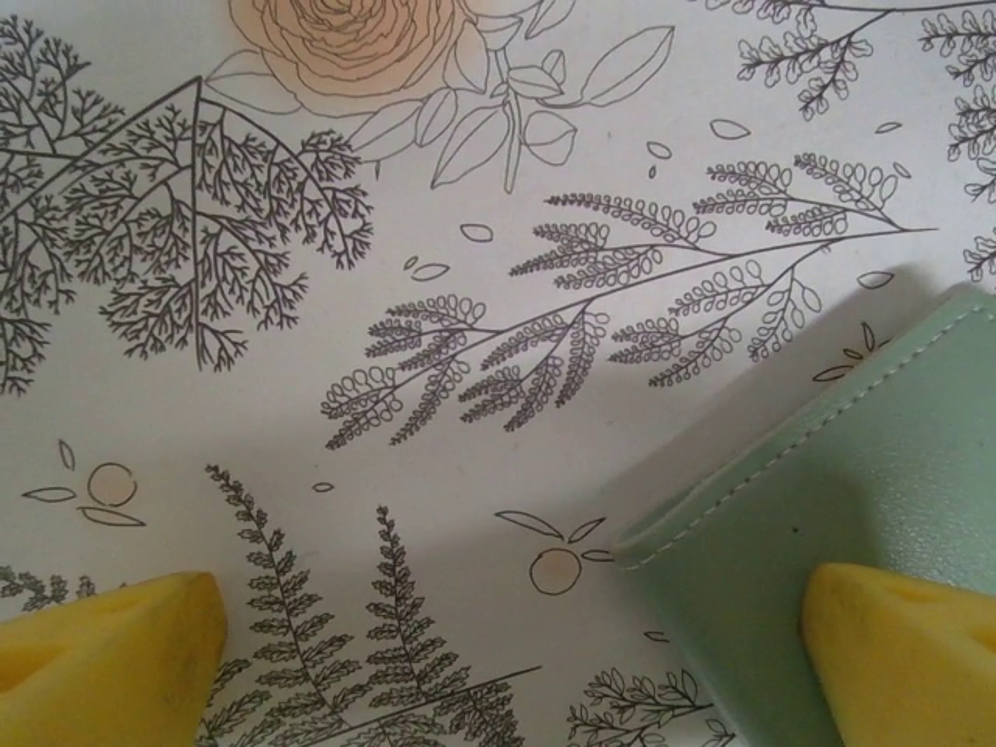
**Question:** how far sideways is the sage-green card holder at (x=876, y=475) from the tool tip
In inches, please. Round it.
**Answer:** right 2

